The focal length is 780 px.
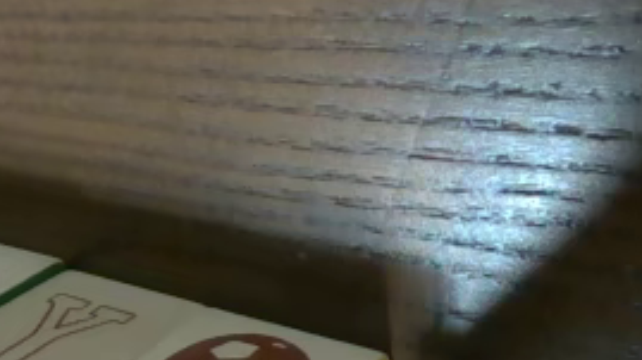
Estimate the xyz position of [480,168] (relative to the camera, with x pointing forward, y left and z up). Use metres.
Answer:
(0.082, -0.017, 0.001)

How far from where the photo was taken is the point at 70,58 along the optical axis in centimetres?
11.0

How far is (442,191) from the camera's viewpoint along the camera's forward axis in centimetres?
8.6

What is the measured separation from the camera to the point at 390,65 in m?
0.083

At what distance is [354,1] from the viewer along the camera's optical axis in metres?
0.083

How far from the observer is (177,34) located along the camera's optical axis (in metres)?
0.098

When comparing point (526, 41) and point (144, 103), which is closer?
point (526, 41)

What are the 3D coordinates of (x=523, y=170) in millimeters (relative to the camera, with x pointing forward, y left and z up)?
(79, -21, 1)

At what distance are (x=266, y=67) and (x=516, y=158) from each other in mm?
31

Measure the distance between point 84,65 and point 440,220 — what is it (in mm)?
55

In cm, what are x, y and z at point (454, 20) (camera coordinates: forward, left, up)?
(7.8, -1.4, 1.6)

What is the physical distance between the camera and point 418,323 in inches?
3.72

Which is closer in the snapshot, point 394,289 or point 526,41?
point 526,41

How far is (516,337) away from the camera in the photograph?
8.7 centimetres

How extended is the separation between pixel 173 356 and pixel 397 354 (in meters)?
0.029

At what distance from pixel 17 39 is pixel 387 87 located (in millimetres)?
60

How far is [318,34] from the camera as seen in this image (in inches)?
3.43

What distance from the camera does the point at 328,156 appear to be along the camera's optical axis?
0.093 m

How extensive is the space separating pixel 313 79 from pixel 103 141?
0.128 ft
